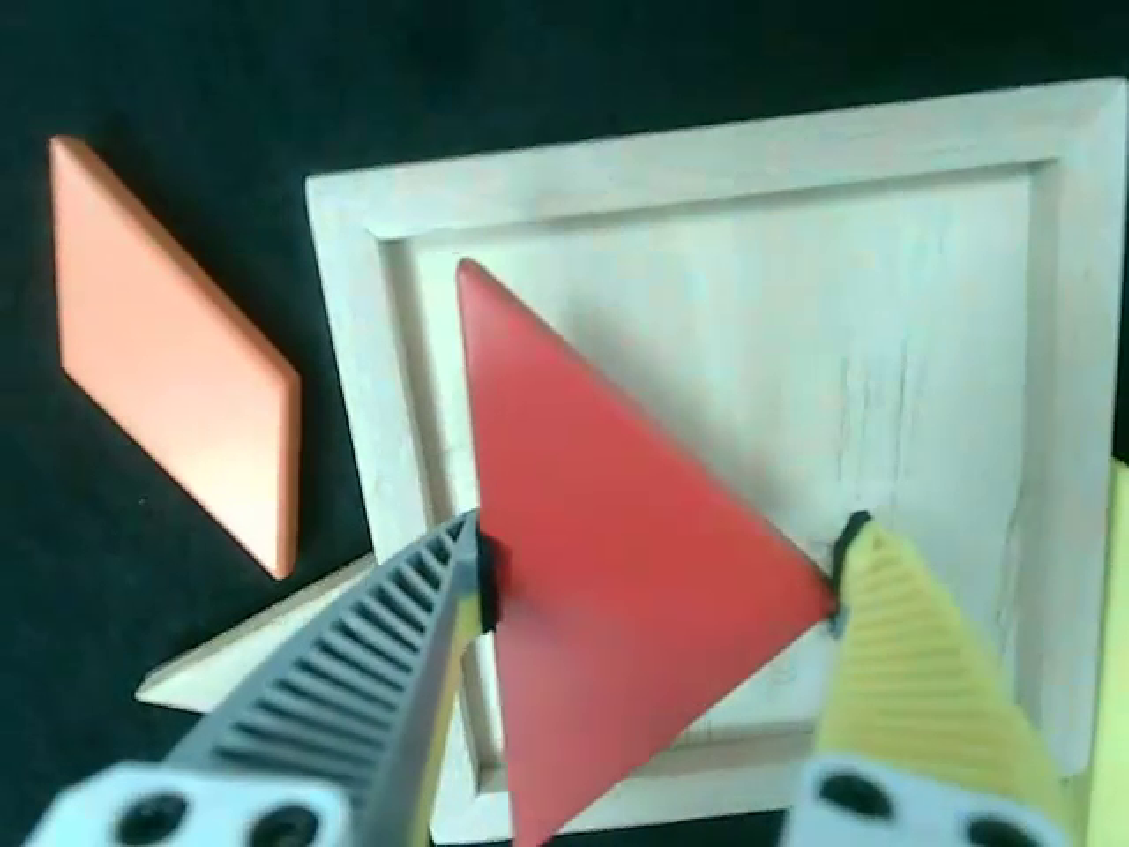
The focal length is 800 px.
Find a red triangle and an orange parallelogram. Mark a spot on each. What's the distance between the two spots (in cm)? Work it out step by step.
Red triangle: at (583, 479), depth ≈ 11.4 cm
Orange parallelogram: at (179, 353), depth ≈ 12.7 cm
Gap in the image plane ≈ 6.6 cm
Depth gap = 12.7 - 11.4 = 1.3 cm
Straight-line distance = √(gap in the image plane² + depth gap²) = √(6.6² + 1.3²) = 6.7 cm
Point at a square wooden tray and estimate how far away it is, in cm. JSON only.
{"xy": [706, 168], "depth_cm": 12.0}
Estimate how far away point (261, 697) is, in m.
0.089
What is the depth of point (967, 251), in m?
0.124
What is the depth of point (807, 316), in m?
0.127
